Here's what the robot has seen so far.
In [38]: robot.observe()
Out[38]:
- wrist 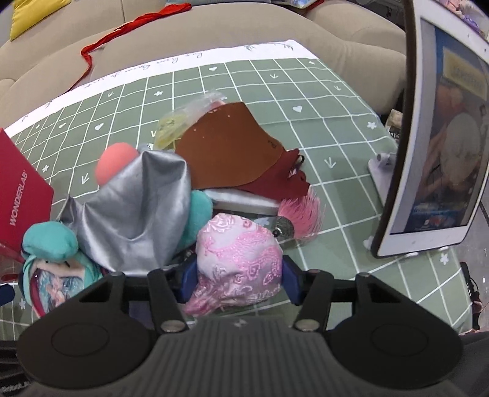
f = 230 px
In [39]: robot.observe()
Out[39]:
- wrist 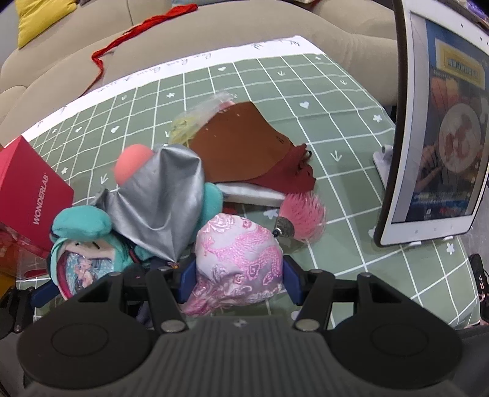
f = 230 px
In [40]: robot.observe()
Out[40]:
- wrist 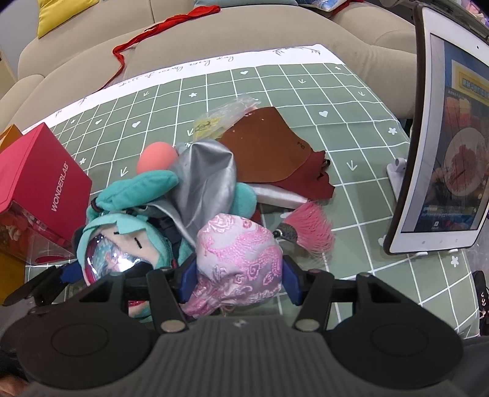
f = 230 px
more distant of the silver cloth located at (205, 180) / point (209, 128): Point (209, 128)
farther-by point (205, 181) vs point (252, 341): 12.9 centimeters
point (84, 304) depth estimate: 6.1 centimeters
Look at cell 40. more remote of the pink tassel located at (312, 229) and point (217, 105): Point (217, 105)
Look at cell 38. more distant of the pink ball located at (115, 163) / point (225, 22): Point (225, 22)
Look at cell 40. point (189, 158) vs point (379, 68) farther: Point (379, 68)
